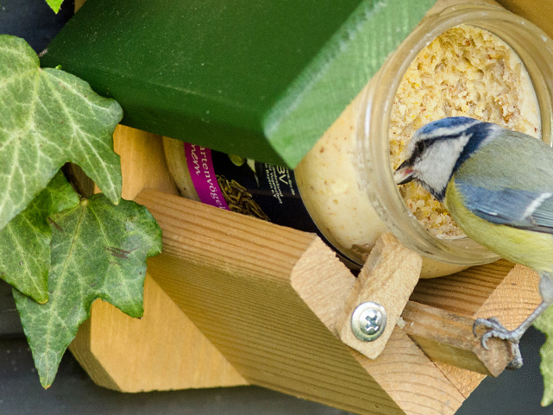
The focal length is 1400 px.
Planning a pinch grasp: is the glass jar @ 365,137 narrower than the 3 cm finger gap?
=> No.
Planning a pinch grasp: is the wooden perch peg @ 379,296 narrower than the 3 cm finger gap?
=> Yes.
